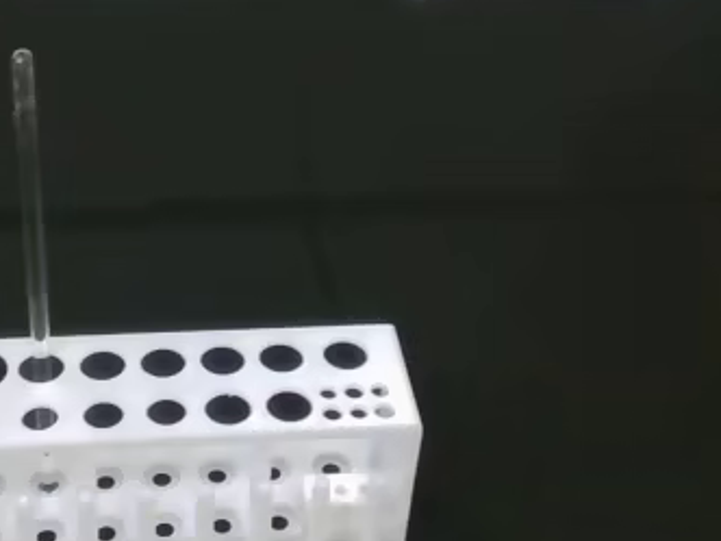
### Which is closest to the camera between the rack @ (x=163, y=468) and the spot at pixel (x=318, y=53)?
The rack @ (x=163, y=468).

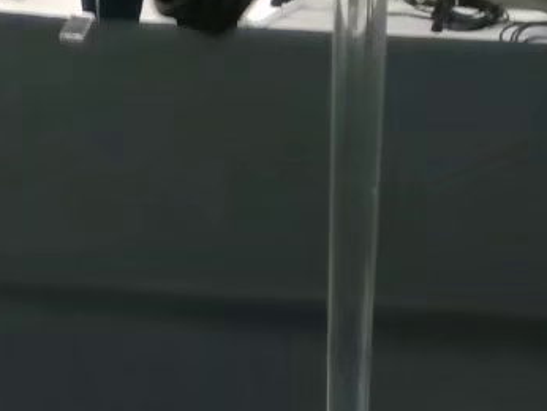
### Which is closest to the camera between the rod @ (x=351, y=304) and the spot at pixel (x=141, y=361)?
The rod @ (x=351, y=304).

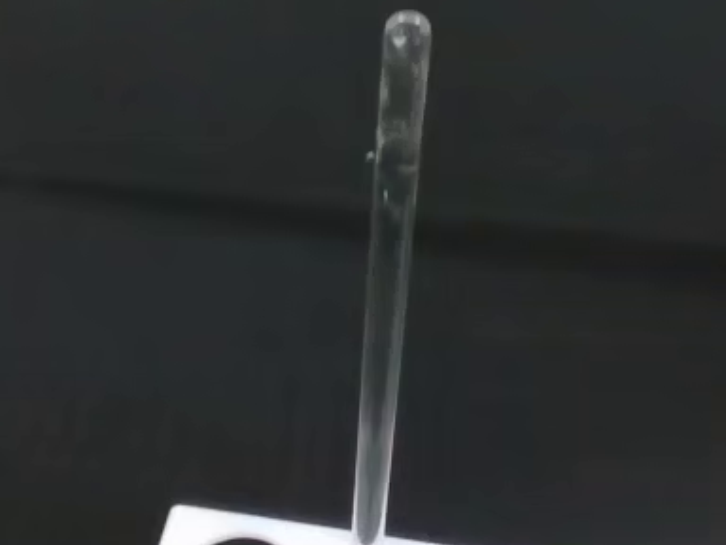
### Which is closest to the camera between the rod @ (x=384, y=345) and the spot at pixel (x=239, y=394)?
The rod @ (x=384, y=345).

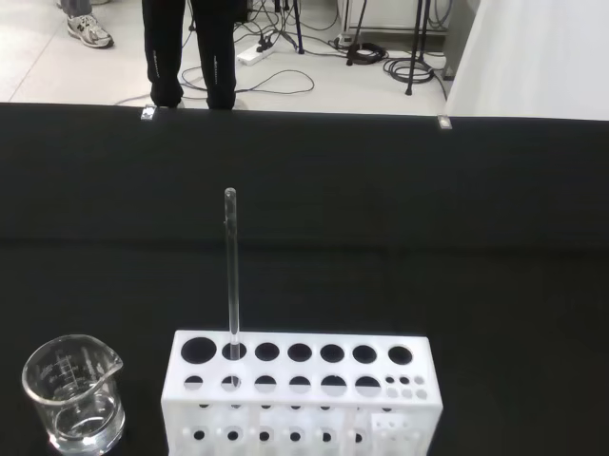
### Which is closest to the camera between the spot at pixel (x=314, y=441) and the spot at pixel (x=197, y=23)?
The spot at pixel (x=314, y=441).

